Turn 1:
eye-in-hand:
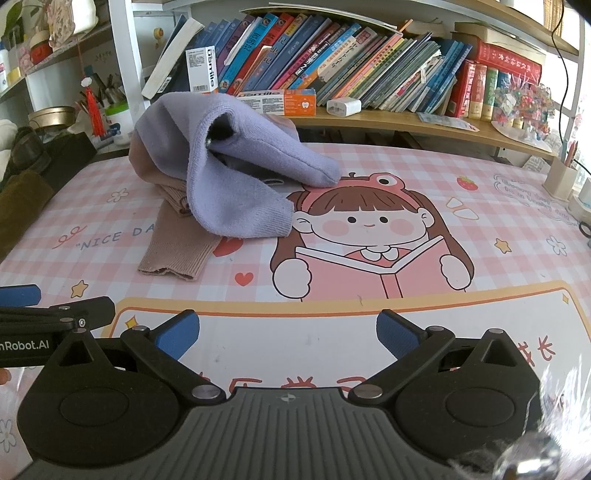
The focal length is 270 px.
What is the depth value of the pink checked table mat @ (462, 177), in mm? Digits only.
366
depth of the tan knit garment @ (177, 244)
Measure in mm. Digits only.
271
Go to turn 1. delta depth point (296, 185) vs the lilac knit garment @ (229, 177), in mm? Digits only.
60
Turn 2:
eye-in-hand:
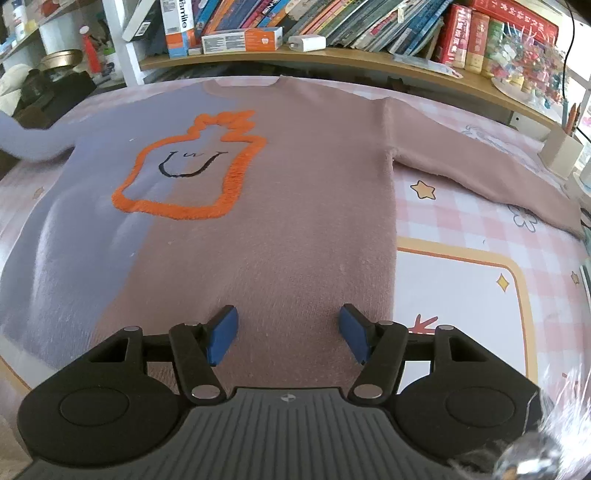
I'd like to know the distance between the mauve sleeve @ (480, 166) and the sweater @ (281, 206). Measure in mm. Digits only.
234
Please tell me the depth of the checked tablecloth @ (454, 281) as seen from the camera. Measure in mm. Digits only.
175
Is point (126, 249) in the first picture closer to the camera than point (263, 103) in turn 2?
yes
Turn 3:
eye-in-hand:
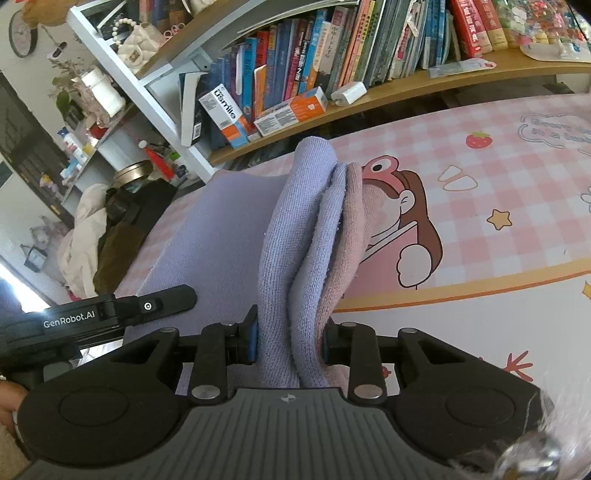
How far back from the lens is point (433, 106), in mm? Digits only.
484
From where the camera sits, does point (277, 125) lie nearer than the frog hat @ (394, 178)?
no
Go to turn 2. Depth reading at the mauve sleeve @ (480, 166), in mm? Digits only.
247
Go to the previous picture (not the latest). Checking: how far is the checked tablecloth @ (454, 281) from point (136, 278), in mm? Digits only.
232
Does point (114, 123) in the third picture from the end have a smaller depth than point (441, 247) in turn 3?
no
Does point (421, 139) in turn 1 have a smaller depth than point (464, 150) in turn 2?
no
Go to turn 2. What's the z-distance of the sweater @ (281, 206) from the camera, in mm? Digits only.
211
